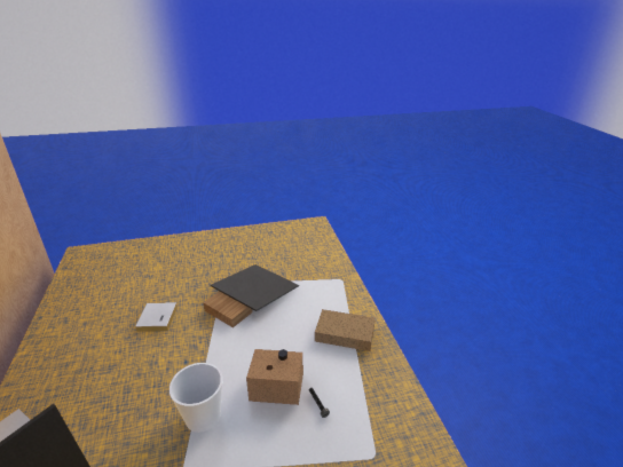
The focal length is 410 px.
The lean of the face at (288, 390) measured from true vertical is 0 deg.
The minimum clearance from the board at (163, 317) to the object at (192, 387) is 0.191 m.
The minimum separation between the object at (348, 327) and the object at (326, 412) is 0.109 m.
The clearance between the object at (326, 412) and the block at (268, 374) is 0.014 m.
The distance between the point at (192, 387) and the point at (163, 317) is 0.228 m.
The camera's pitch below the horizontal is 32 deg.
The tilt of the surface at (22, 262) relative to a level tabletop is 90 deg.
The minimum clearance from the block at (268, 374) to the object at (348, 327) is 0.079 m.
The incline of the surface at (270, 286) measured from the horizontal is 11 deg.
